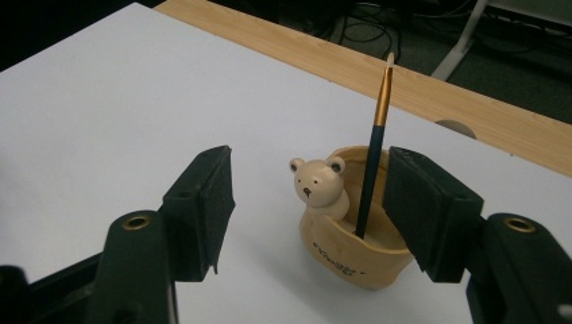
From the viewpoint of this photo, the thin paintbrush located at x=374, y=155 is 185 mm away.
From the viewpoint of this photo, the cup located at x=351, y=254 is 171 mm away.
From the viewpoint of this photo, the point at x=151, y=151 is 310 mm away.
